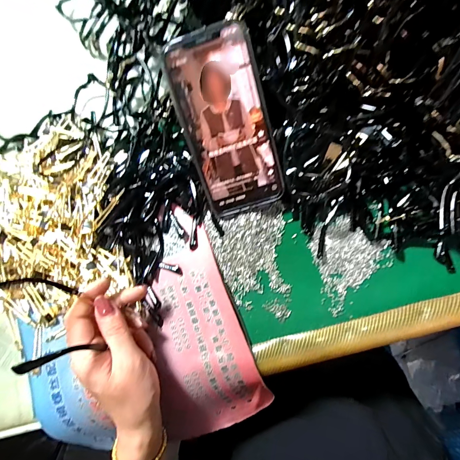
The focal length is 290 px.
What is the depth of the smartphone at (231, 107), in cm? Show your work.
Edges: (199, 29), (245, 211)
Physical size parallel to the image plane ≈ 17.6 cm
Apparent size = √((245 − 199)² + (211 − 29)²) = 188 px
Distance from the camera = focal length × physical size / apparent size = 290 × 17.6 / 188 = 27.1 cm
